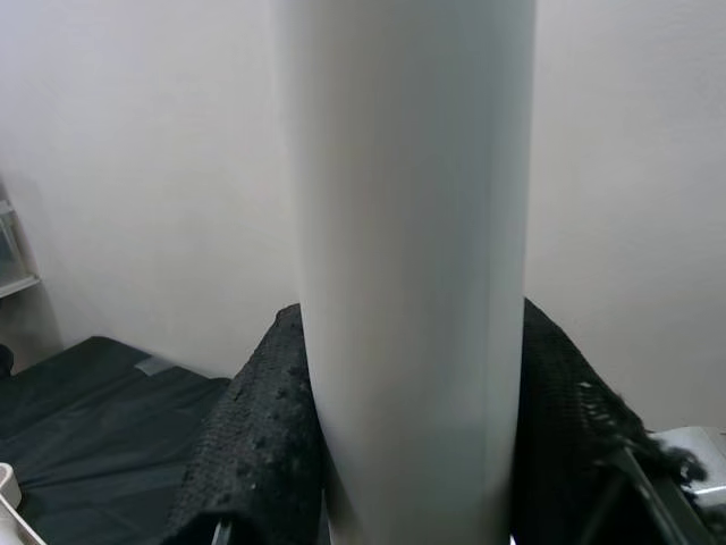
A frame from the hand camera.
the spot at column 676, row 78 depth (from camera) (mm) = 325
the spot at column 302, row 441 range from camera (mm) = 60
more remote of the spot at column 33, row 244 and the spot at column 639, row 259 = spot at column 33, row 244
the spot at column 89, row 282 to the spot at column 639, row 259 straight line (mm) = 801
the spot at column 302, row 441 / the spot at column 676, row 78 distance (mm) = 384
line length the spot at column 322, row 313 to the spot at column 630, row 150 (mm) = 371
